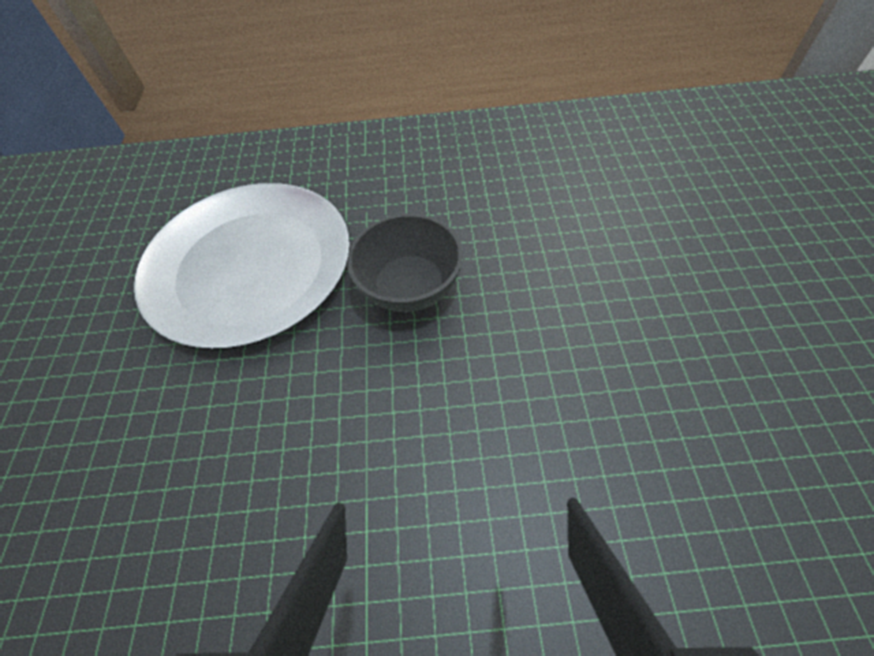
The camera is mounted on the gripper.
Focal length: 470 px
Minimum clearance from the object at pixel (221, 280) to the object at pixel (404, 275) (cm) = 1.4
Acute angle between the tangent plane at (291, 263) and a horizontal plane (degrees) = 0
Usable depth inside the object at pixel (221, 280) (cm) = 1.2
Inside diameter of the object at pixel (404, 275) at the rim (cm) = 7.7
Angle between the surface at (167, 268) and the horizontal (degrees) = 21
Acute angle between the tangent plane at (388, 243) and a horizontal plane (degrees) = 62
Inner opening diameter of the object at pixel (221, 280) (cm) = 16.7
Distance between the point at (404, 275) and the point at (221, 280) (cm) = 14.8
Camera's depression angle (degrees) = 57
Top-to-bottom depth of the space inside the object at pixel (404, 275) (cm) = 3.1
